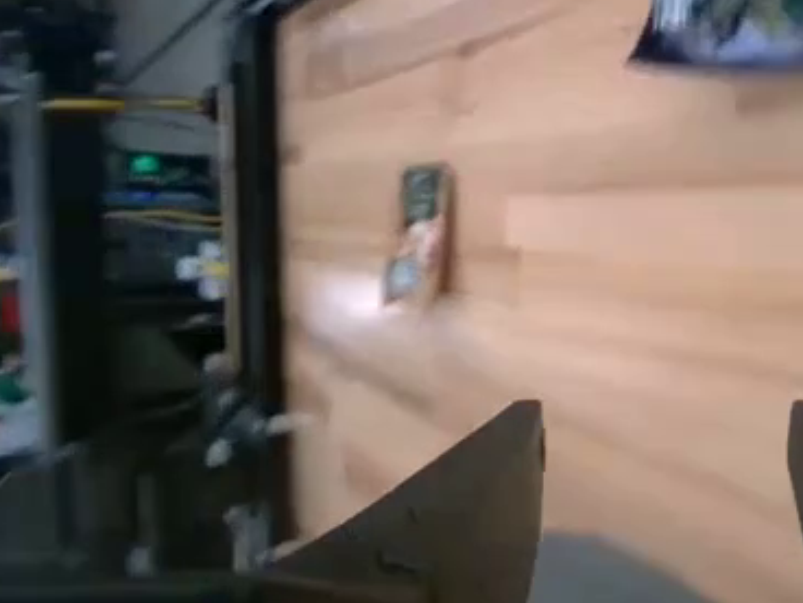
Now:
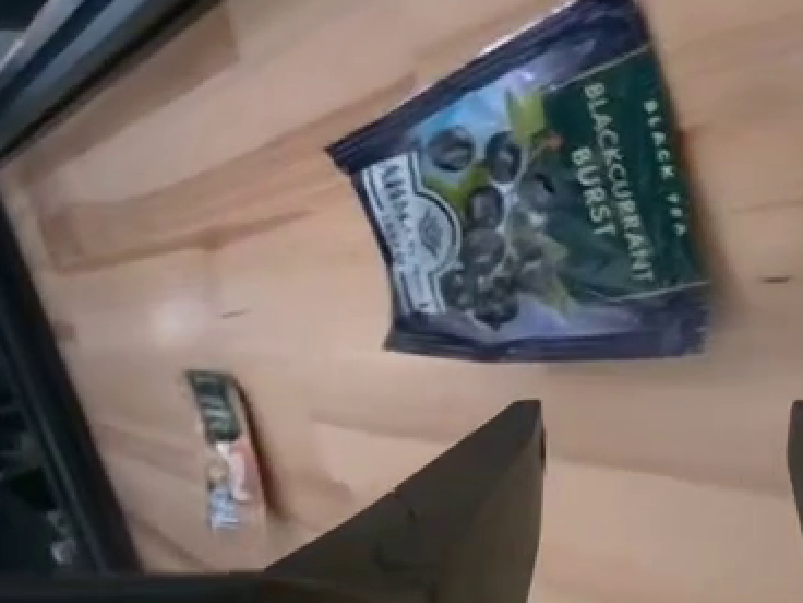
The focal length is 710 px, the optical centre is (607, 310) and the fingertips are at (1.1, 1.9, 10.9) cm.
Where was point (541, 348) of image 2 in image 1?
[747, 61]
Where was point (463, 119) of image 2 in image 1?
out of view
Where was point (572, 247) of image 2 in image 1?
out of view
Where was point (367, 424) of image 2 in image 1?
[557, 187]
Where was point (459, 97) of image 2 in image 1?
out of view
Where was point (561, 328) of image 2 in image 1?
[765, 49]
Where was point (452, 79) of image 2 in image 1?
out of view
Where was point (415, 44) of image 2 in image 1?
out of view
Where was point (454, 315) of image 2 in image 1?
[690, 30]
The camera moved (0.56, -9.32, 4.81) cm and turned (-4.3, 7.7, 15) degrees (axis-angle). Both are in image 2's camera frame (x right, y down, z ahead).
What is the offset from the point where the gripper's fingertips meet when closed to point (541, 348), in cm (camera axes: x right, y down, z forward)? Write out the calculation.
Match in image 1: (747, 61)
Lens distortion: small
With the camera's turn undone = (747, 61) rotated by (4.3, -7.7, -15) degrees = (577, -13)
Disparity in y = -13 − 348 = -361 px
Pixels from centre = -13 − 310 = -323 px
Depth = (focal length × move down − pixels from centre × move ahead) / disparity = (710 × (-9.32) − (-323) × 4.81) / (-361) = (-6617.2 − (-1553.63)) / (-361) = -5063.57 / (-361) = 14.0 cm
Right of the camera = (x − centre x) × depth / focal length = (541 − 607) × 14.0 / 710 = -1.3 cm
Down from the camera = (y − centre y) × depth / focal length = (348 − 310) × 14.0 / 710 = 0.7 cm
Offset = (right, down, depth) − fingertips = (-1.3, 0.7, 14.0) − (1.1, 1.9, 10.9) = (-2.4, -1.2, 3.1) cm
Between the fingers? no
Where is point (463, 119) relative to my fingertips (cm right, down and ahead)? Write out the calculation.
Match in image 1: out of view, so can't triangulate
Depth by eye ≈ 14.0 cm
Right of the camera = (x − centre x) × depth / focal length = (463 − 607) × 14.0 / 710 = -2.8 cm
Down from the camera = (y − centre y) × depth / focal length = (119 − 310) × 14.0 / 710 = -3.8 cm
Offset = (right, down, depth) − fingertips = (-2.8, -3.8, 14.0) − (1.1, 1.9, 10.9) = (-3.9, -5.7, 3.1) cm
Between the fingers? no
